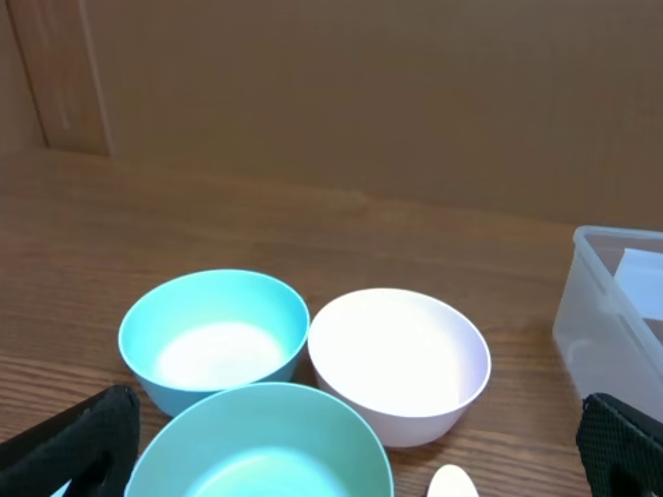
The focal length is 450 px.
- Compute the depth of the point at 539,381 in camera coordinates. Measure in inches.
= 13.0
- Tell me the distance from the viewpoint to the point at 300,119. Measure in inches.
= 23.1
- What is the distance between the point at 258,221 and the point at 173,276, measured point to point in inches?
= 5.3
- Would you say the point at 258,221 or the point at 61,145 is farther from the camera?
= point at 61,145
